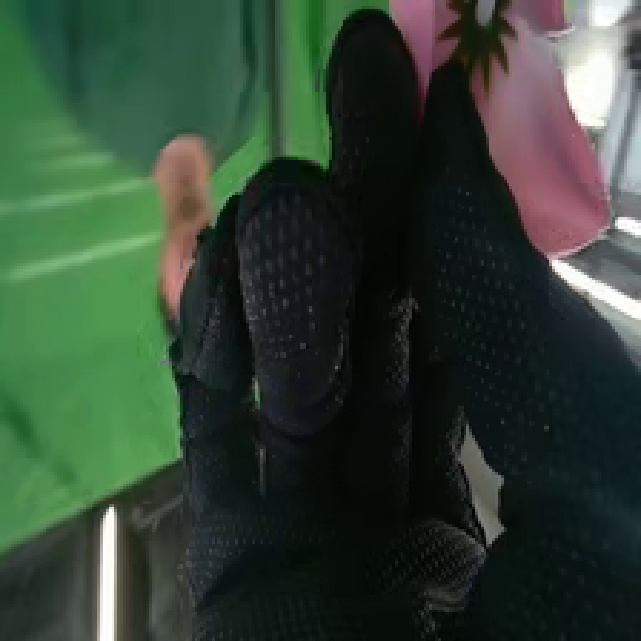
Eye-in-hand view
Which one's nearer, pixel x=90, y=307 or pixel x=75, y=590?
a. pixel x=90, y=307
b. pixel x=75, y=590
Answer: a
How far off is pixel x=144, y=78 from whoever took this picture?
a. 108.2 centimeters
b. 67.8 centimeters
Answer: b
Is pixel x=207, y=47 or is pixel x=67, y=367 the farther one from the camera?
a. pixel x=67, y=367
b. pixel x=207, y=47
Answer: a
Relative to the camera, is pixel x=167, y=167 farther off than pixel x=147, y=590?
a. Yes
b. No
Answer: b
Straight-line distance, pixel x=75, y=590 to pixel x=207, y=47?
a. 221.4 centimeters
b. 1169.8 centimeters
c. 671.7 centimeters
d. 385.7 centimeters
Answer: a
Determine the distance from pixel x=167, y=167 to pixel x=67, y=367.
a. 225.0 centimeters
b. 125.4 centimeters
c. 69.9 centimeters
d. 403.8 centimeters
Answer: c
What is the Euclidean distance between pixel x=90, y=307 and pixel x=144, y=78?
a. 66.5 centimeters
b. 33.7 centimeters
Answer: a
